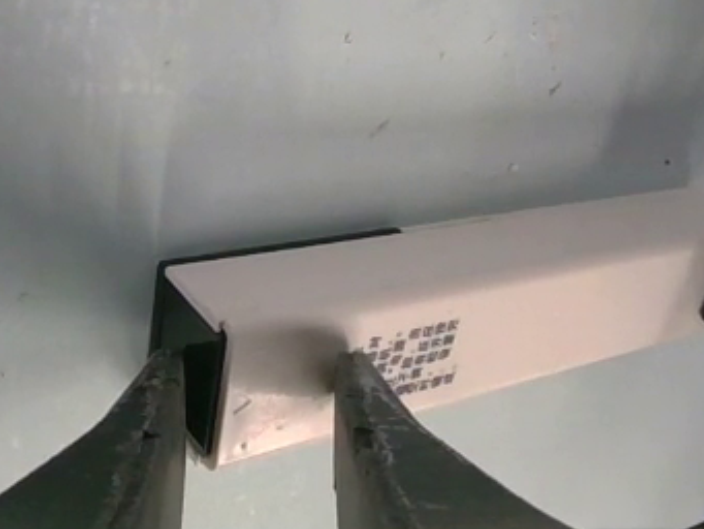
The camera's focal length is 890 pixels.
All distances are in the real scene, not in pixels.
<question>How far is the spot at pixel (411, 428) to the spot at pixel (579, 350)?</question>
<answer>around 9.0 cm</answer>
<question>Can you tell how far the spot at pixel (579, 350) is from the camera?</question>
<answer>around 19.0 cm</answer>
<question>Compare the depth of the spot at pixel (124, 255) and the spot at pixel (405, 488). Which is farther?</question>
<answer>the spot at pixel (124, 255)</answer>
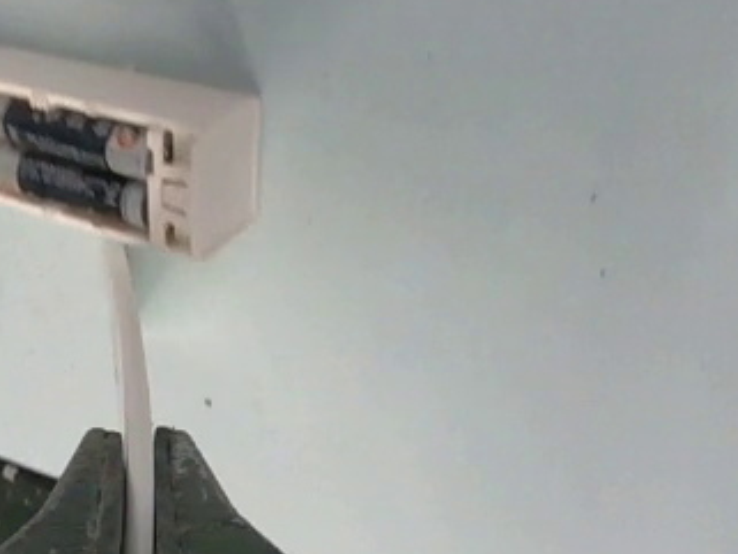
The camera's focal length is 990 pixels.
<question>How far is the spot at pixel (713, 93) to the spot at pixel (329, 309)?</question>
<answer>around 8.4 cm</answer>
<question>Can you tell how far the spot at pixel (265, 127) is from the camera?</question>
<answer>around 20.0 cm</answer>
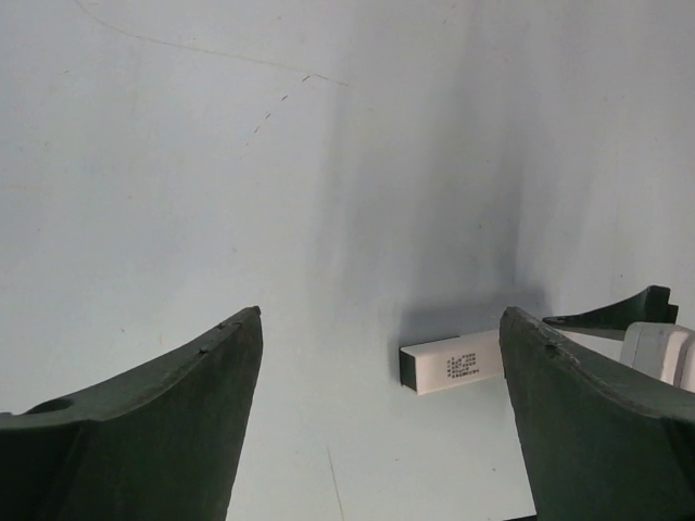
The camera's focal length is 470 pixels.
<question>How far is the spot at pixel (512, 304) to the spot at pixel (182, 68)?</question>
<answer>around 28.2 cm</answer>
<question>Can you tell how far the spot at pixel (197, 119) is from the camera?</question>
<answer>around 27.1 cm</answer>
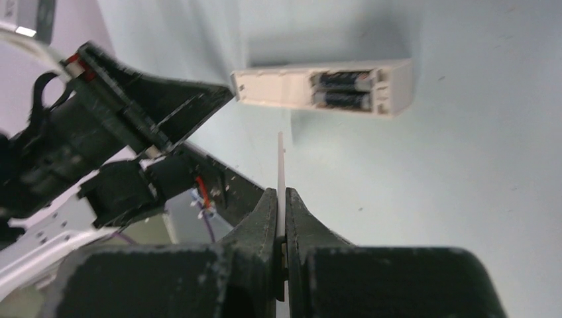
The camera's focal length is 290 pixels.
<question>How far is the spot at pixel (409, 85) to the spot at pixel (221, 176)?</question>
<answer>around 29.1 cm</answer>
<question>Can you tell how far the spot at pixel (454, 130) is from the camera?</question>
<answer>around 15.5 cm</answer>
